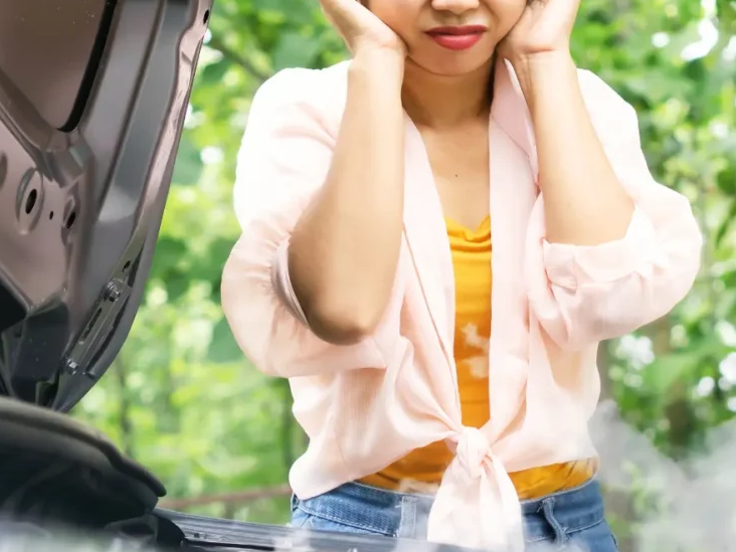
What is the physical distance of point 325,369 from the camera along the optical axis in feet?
5.69

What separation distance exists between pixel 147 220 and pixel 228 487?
699cm

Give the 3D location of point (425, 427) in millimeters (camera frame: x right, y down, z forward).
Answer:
(64, 168, 1686)

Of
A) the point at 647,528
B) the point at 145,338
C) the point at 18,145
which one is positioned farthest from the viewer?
the point at 145,338

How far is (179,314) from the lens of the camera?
27.6 ft

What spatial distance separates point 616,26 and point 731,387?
4.37 feet

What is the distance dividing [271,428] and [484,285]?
8557 millimetres

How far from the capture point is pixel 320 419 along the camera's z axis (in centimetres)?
179

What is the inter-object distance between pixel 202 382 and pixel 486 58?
8096 mm

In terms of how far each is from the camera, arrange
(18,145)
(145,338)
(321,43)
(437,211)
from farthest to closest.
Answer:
(145,338) > (321,43) > (437,211) > (18,145)

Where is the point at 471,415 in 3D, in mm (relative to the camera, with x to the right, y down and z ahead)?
(119, 161, 1747)

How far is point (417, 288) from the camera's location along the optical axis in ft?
5.68

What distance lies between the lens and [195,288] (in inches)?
196

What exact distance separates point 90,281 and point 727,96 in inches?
134

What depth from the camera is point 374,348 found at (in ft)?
5.59

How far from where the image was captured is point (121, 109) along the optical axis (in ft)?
5.45

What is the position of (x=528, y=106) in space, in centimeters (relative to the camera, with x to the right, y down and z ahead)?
(19, -21, 182)

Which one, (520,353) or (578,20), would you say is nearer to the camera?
(520,353)

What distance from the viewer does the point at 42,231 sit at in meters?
1.55

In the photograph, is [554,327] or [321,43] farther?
[321,43]

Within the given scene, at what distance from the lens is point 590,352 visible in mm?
1793

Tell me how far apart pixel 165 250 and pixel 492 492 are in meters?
3.29
